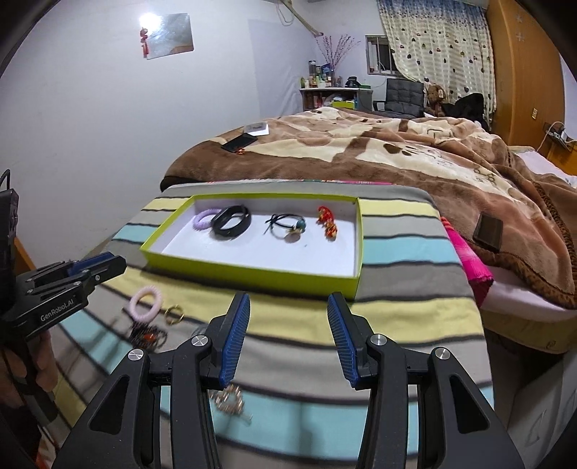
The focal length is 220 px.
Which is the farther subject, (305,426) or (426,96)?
(426,96)

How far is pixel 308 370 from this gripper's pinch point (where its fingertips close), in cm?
7.5

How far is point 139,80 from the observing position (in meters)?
0.928

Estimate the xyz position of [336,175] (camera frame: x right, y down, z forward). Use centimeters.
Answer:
(13.6, -18.3, 57.9)

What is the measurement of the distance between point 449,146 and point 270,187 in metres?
0.874

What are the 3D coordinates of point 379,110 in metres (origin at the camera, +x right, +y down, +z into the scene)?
(0.928, -1.323, 1.813)

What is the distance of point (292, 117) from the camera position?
112.7 centimetres

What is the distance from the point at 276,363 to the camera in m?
0.166

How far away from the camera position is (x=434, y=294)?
0.626ft

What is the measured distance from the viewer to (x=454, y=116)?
1.341 metres

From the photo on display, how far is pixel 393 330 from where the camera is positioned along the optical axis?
6.84 inches

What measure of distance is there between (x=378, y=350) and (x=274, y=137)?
0.983 meters

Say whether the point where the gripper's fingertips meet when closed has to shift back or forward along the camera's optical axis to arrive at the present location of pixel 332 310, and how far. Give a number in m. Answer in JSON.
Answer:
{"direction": "back", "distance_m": 0.018}

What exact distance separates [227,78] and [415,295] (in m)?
1.994

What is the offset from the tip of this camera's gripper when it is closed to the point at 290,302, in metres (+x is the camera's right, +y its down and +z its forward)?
(0.003, 0.023, 0.083)

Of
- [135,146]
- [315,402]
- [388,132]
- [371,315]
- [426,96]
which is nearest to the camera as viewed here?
[315,402]

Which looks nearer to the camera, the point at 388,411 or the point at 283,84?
the point at 388,411

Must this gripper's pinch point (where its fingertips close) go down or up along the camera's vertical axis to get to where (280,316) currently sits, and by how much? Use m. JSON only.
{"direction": "down", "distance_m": 0.033}

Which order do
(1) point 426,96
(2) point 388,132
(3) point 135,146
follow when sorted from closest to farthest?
(2) point 388,132 < (3) point 135,146 < (1) point 426,96

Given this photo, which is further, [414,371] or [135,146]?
[135,146]

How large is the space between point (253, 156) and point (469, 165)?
85.0 cm

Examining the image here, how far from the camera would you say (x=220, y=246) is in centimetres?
29.2

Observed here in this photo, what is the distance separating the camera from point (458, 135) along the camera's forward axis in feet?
2.663

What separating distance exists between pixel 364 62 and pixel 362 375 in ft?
9.626

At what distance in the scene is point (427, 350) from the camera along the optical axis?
150 millimetres

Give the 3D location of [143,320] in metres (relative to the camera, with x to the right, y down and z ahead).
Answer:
(-0.162, 0.088, 0.201)

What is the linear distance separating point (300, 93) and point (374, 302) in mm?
2678
